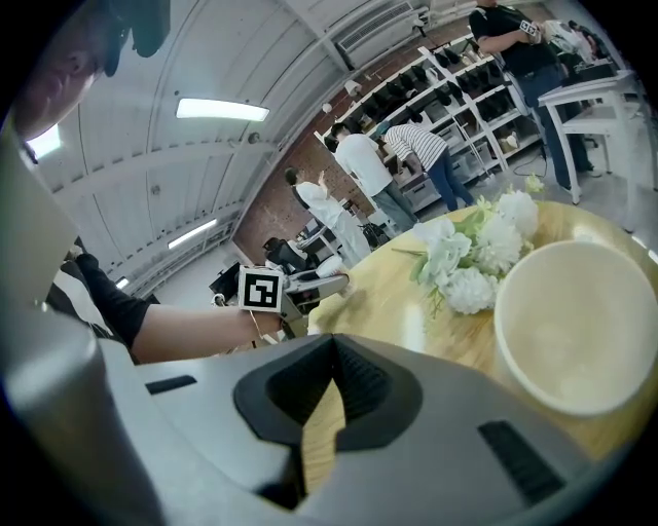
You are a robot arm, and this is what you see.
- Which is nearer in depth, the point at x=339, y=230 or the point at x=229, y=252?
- the point at x=339, y=230
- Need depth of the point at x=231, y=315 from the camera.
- 0.8 feet
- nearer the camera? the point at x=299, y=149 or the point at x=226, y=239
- the point at x=299, y=149
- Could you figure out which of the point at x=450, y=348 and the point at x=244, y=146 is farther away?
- the point at x=244, y=146
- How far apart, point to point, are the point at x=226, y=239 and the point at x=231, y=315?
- 18.1 feet
